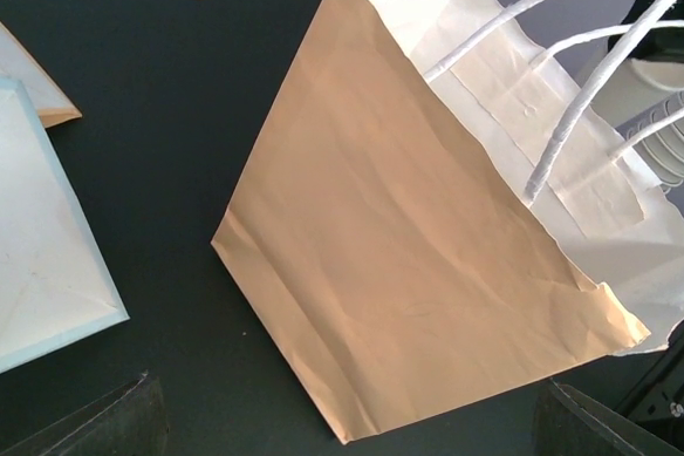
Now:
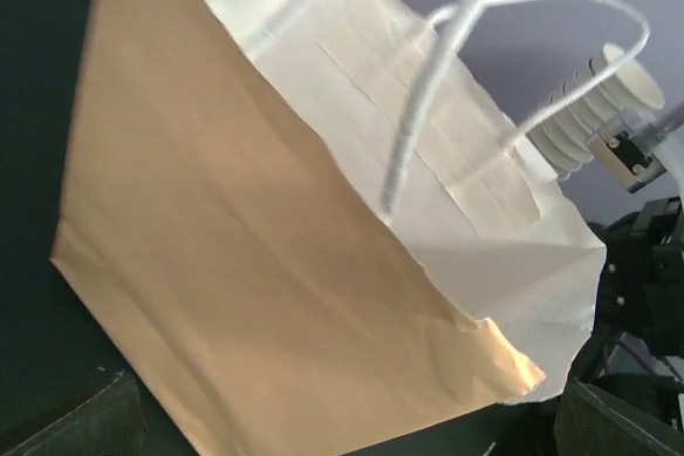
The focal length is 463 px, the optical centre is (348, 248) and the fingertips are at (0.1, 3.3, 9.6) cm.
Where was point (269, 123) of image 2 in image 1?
[434, 133]
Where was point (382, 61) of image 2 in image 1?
[505, 84]
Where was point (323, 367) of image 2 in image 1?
[452, 328]
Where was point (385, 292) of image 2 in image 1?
[518, 263]
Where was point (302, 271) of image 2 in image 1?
[445, 247]
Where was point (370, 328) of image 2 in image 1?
[500, 294]
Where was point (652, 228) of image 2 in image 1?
out of view
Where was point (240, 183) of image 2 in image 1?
[401, 178]
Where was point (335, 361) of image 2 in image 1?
[464, 323]
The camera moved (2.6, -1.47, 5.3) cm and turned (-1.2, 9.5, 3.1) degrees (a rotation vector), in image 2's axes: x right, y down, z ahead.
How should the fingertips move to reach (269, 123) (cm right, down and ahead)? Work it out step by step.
Match in image 1: (434, 133)
Lens distortion: small
With the camera's turn undone = (434, 133) rotated by (1.2, -9.5, -3.1) degrees = (350, 122)
Parallax in x = 350 - 269 = 81 px
Pixels from centre = 350 - 348 = 2 px
Depth = (focal length * move right - pixels from centre * move ahead) / parallax = (463 * 2.6 - 2 * 5.3) / 81 = (1203.8 - 10.6) / 81 = 1193.2 / 81 = 14.7 cm
Right of the camera = (x - centre x) * depth / focal length = (269 - 348) * 14.7 / 463 = -2.5 cm
Down from the camera = (y - centre y) * depth / focal length = (123 - 248) * 14.7 / 463 = -4.0 cm
Offset = (right, down, depth) - fingertips = (-2.5, -4.0, 14.7) - (0.1, 3.3, 9.6) = (-2.6, -7.3, 5.1) cm
Between the fingers? no
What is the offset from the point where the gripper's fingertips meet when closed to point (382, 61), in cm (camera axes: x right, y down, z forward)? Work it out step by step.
Match in image 1: (505, 84)
Lens distortion: small
With the camera's turn undone = (505, 84) rotated by (1.2, -9.5, -3.1) degrees = (415, 74)
Parallax in x = 415 - 382 = 33 px
Pixels from centre = 415 - 348 = 67 px
Depth = (focal length * move right - pixels from centre * move ahead) / parallax = (463 * 2.6 - 67 * 5.3) / 33 = (1203.8 - 355.1) / 33 = 848.7 / 33 = 25.7 cm
Right of the camera = (x - centre x) * depth / focal length = (382 - 348) * 25.7 / 463 = 1.9 cm
Down from the camera = (y - centre y) * depth / focal length = (61 - 248) * 25.7 / 463 = -10.4 cm
Offset = (right, down, depth) - fingertips = (1.9, -10.4, 25.7) - (0.1, 3.3, 9.6) = (1.8, -13.7, 16.1) cm
Between the fingers? no
